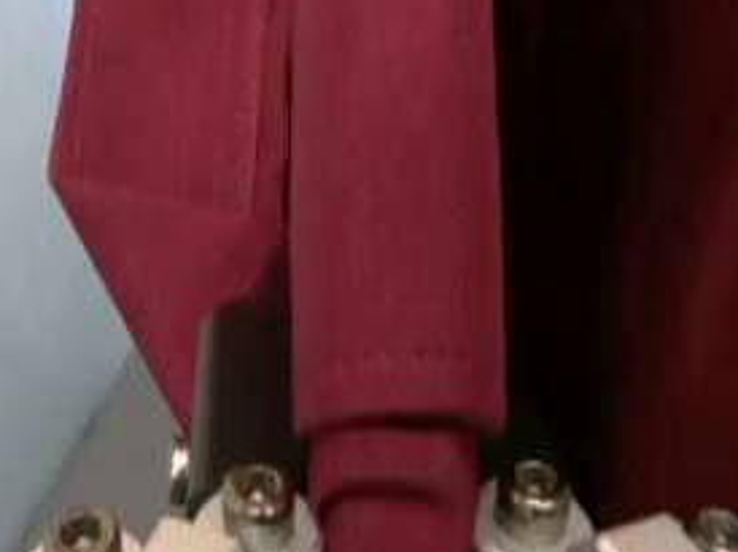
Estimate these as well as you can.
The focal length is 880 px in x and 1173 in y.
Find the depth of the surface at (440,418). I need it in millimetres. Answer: 110 millimetres
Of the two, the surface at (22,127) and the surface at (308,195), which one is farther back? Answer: The surface at (22,127)
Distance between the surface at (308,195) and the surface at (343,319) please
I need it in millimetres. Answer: 14 millimetres
